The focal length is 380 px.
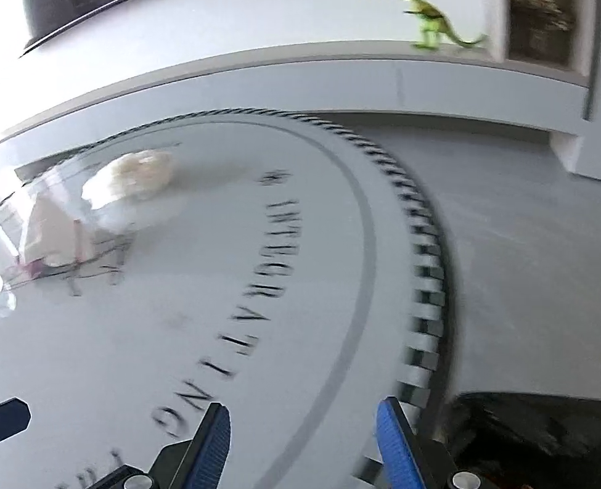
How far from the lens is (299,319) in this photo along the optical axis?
0.236m

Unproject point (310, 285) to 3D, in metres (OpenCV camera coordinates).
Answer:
(0.007, 0.028, 0.258)

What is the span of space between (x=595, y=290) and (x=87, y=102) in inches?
77.56

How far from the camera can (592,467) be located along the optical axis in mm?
301

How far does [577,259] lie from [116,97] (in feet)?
5.632

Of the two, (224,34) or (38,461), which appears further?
(224,34)

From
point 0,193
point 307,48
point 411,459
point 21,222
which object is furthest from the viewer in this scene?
point 0,193

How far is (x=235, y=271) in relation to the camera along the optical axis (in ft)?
0.921

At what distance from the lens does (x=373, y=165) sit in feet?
1.231

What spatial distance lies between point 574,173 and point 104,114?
6.169 feet

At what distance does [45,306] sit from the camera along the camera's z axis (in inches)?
11.47

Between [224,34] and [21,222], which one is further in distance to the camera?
[224,34]

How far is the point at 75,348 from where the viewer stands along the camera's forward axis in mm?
244

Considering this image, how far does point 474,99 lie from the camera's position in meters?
1.075

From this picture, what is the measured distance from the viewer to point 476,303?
74.2cm

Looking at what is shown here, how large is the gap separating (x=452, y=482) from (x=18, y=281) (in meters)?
0.436

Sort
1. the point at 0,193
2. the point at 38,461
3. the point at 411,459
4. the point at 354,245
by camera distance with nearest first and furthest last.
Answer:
1. the point at 411,459
2. the point at 38,461
3. the point at 354,245
4. the point at 0,193

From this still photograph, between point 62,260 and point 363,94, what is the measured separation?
3.588ft

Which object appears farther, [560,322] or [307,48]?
[307,48]

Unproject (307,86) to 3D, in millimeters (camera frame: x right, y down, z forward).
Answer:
(22, -541, 1204)

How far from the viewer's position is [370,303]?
0.780 ft

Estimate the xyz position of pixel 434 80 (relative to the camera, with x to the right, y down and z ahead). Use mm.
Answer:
(417, -539, 1076)

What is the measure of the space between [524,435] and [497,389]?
280mm
